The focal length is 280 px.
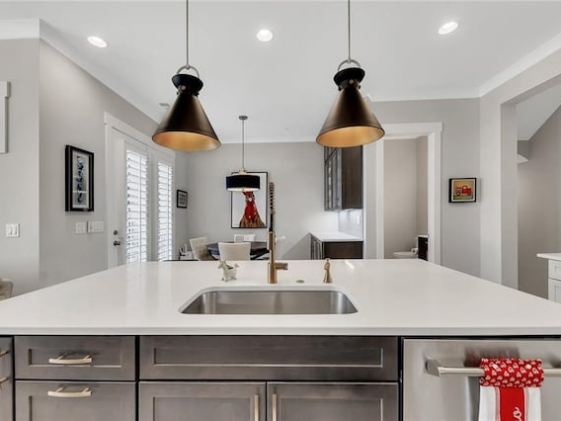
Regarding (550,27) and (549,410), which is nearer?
(549,410)

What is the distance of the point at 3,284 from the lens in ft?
6.45

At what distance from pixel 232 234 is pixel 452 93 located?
168 inches

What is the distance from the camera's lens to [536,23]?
2339 mm

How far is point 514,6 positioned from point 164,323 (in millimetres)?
3049

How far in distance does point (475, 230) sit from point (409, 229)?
214 centimetres

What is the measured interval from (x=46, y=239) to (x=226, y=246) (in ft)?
5.46

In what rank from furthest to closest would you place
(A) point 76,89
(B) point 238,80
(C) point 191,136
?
(B) point 238,80 → (A) point 76,89 → (C) point 191,136

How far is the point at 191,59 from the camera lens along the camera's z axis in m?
2.65

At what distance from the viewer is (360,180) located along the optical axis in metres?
3.88

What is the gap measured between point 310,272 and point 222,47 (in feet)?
6.96

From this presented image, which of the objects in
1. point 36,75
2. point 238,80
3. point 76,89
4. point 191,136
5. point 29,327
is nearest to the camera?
point 29,327

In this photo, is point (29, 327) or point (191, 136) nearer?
point (29, 327)

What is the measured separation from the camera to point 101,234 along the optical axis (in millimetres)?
2900

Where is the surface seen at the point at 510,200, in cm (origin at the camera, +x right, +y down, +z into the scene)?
(251, -11, 320)

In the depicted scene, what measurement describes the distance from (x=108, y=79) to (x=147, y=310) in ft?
9.85

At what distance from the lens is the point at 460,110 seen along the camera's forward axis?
3.55 meters

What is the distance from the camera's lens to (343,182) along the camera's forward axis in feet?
13.3

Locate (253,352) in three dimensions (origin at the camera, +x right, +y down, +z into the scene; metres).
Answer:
(-0.09, 0.46, 0.91)

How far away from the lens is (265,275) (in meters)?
1.66

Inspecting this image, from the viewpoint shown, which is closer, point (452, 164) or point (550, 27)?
point (550, 27)

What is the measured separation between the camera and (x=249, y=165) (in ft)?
18.8

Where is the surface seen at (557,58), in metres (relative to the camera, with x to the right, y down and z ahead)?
(2.41, -1.32, 2.57)
